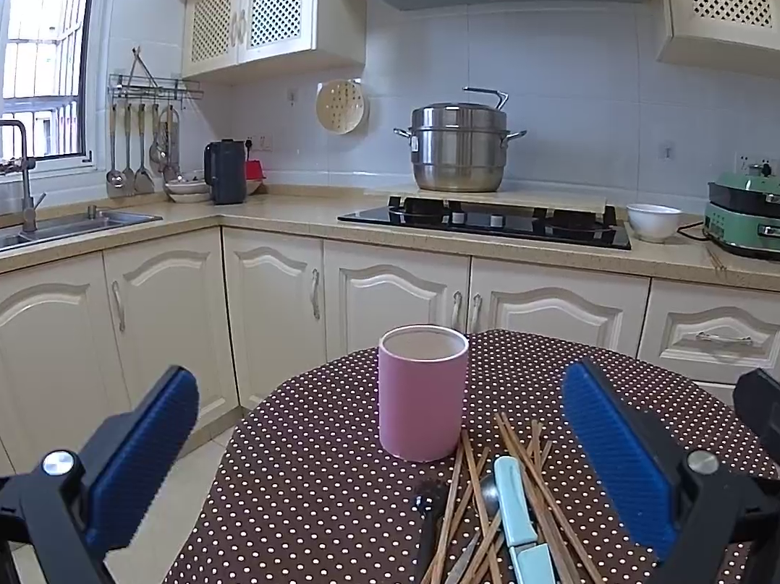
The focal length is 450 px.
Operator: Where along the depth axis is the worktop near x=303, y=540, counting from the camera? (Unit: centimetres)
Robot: 27.5cm
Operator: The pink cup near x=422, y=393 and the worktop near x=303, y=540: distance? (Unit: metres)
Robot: 0.159m
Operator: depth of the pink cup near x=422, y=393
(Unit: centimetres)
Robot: 36.4cm
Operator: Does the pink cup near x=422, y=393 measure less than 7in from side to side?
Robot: yes
